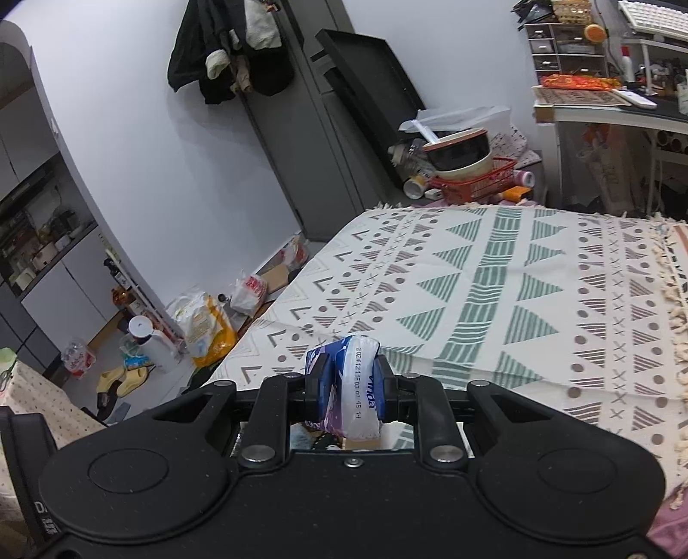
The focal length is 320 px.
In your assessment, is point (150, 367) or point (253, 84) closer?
point (253, 84)

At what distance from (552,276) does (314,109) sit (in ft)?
3.998

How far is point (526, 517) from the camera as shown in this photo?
0.115 feet

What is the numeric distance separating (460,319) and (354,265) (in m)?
0.275

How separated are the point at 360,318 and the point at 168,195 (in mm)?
1158

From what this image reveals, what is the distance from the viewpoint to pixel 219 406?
0.249 feet

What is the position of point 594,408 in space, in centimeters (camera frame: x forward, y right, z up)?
(26.0, 26.7, -13.8)

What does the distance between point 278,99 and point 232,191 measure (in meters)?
0.505

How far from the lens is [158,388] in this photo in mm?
1269

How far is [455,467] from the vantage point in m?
0.052

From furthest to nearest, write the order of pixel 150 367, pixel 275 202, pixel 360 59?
pixel 275 202 → pixel 150 367 → pixel 360 59

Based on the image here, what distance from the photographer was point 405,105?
2.958ft

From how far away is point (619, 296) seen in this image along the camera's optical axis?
351 mm

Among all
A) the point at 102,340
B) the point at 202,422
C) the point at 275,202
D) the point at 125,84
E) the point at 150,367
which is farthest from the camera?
the point at 102,340

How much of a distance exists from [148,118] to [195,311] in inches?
34.84

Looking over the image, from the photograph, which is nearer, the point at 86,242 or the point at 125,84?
the point at 125,84

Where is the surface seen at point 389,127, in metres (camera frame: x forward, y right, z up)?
(0.755, 0.093, 0.401)

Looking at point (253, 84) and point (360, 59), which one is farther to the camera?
point (253, 84)

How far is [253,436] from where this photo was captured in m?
0.061

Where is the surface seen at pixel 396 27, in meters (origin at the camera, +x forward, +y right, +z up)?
(0.831, 0.148, 0.872)

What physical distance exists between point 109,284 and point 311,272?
6.991 feet

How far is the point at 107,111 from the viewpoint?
0.891 meters

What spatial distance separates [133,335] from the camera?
3.933ft
